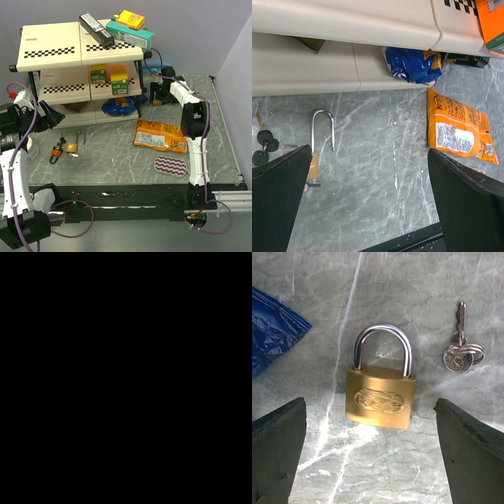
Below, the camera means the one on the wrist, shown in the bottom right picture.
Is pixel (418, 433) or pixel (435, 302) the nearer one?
Pixel (435, 302).

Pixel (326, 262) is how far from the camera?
13.0 centimeters.

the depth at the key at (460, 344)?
13.2 centimeters.

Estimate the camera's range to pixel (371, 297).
13.3 centimeters.

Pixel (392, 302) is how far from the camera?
13.2 centimeters.

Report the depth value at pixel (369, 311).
13.7 centimeters.

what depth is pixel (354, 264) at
12.8 centimeters.

